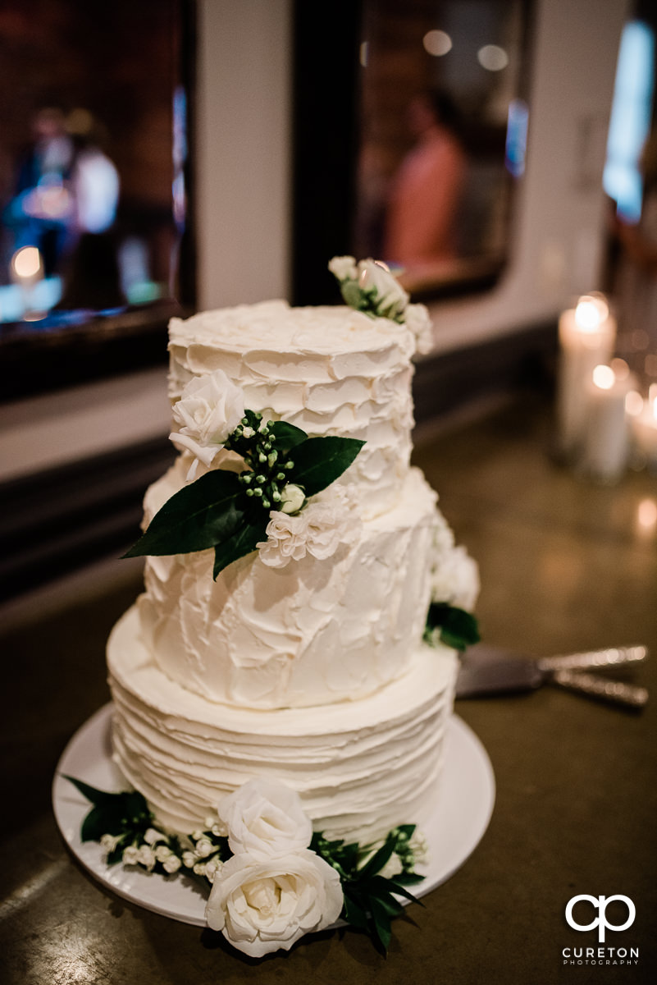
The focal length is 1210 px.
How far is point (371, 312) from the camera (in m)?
0.856
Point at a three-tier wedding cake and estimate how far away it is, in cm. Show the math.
Location: (293, 572)
Edge pixels: (312, 824), (332, 261)
Apparent size = sqrt((332 - 312)^2 + (824 - 261)^2) = 563 px
Actual size ≈ 36.4 cm
Depth = focal length * actual size / apparent size = 1210 * 36.4 / 563 = 78.2 cm
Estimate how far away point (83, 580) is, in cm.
121.8
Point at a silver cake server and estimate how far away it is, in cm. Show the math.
Location: (549, 670)
Edge pixels: (458, 671), (645, 689)
Apparent size = sqrt((645 - 458)^2 + (689 - 671)^2) = 188 px
Actual size ≈ 16.3 cm
Depth = focal length * actual size / apparent size = 1210 * 16.3 / 188 = 104.9 cm
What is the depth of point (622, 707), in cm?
103.2
